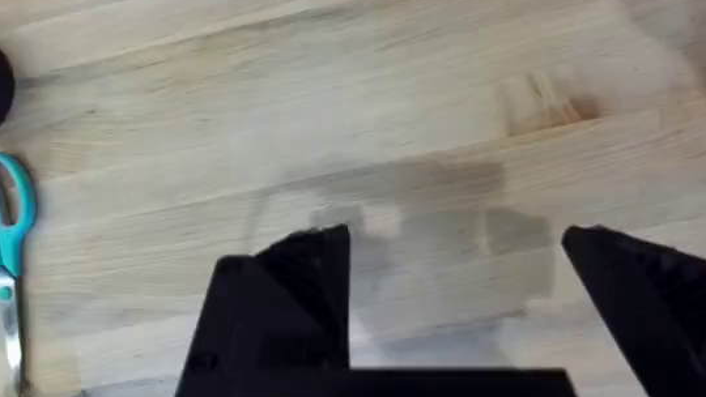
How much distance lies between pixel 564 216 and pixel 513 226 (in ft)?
0.131

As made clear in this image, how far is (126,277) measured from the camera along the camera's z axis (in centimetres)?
40.5

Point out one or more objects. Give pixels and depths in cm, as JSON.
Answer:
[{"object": "teal-handled scissors", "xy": [0, 223], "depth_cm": 40.3}]

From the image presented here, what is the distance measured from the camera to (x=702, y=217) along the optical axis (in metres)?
0.369

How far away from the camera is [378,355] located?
38.8 centimetres

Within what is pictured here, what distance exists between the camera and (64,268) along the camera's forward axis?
40.9 cm

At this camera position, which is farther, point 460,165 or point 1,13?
point 1,13

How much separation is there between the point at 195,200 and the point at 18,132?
0.561 feet

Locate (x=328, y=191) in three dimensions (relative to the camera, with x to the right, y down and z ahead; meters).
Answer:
(-0.020, -0.006, 0.392)

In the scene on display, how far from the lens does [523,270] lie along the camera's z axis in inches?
14.90

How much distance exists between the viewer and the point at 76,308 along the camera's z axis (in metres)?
0.408

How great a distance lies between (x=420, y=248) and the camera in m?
0.386

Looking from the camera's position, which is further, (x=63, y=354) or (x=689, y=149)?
(x=63, y=354)

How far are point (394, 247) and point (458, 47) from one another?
170 millimetres

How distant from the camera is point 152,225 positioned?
0.404 metres

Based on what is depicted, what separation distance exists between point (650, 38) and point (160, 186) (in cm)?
41.4

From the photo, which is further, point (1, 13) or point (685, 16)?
point (1, 13)

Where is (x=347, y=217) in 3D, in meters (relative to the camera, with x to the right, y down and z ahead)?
(-0.005, 0.016, 0.391)
